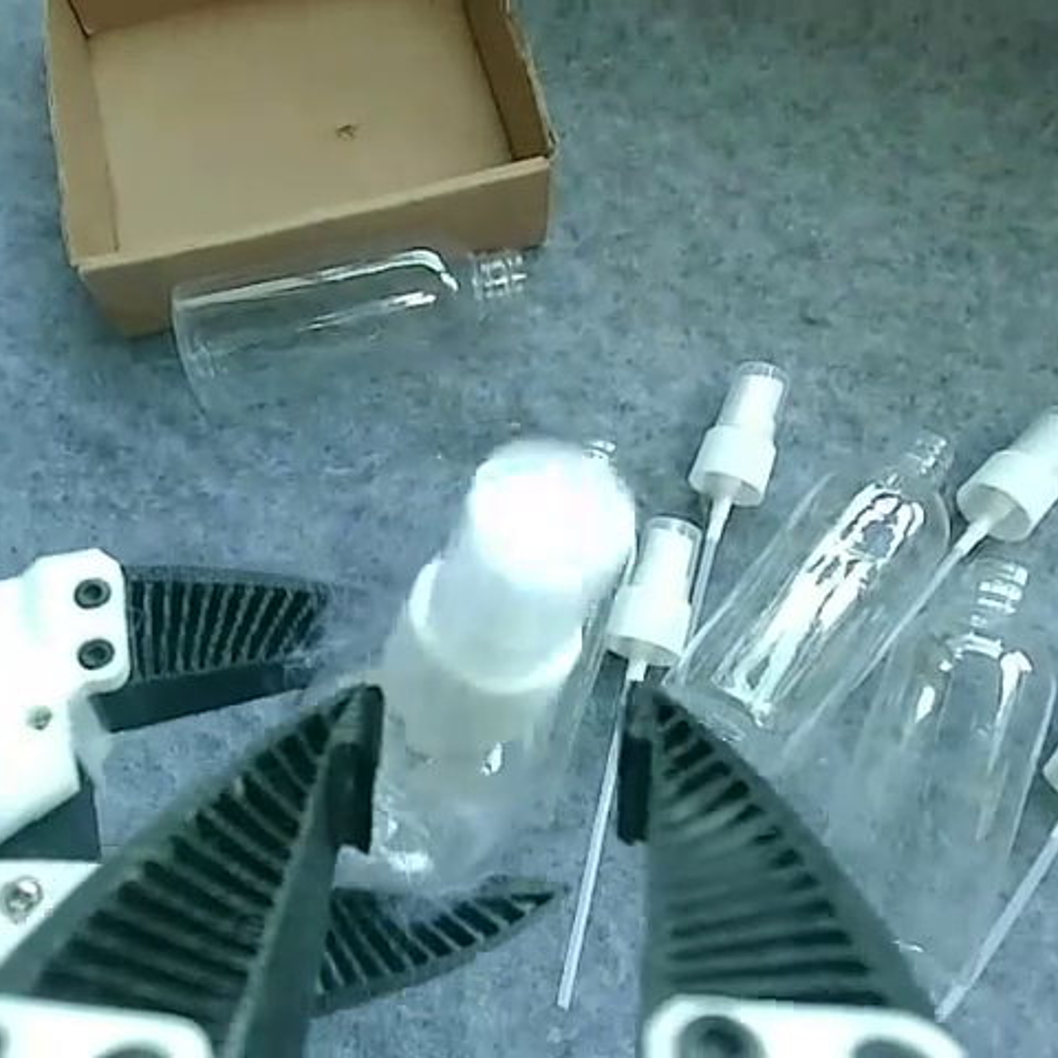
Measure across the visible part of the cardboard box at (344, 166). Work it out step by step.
True size ≈ 15.8 cm
Opposite edges: (58, 166), (549, 166)
Apparent size = 549 − 58 = 491 px
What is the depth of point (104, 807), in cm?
28.6
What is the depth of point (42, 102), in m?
0.383
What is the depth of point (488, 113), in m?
0.367
